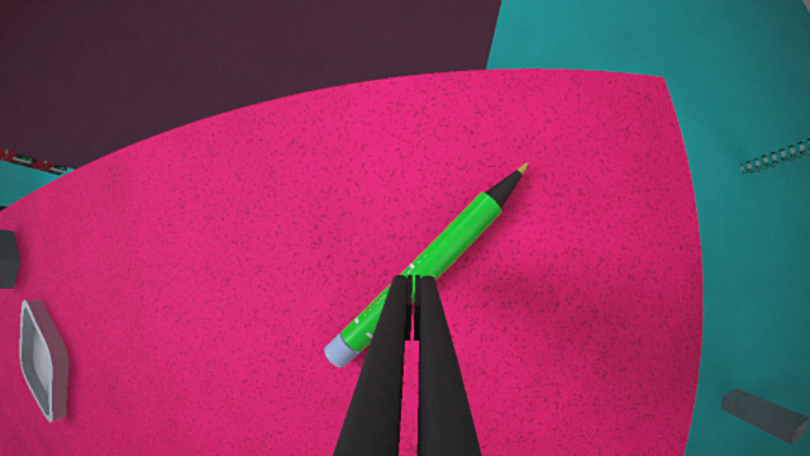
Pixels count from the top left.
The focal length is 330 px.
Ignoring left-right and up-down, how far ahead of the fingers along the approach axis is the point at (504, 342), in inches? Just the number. 0.5
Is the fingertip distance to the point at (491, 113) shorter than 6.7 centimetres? nope
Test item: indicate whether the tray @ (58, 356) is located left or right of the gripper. left
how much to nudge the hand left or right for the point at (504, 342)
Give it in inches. 1.6 right
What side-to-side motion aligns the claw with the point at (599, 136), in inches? 3.7 right
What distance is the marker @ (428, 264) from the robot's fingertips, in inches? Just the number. 0.8
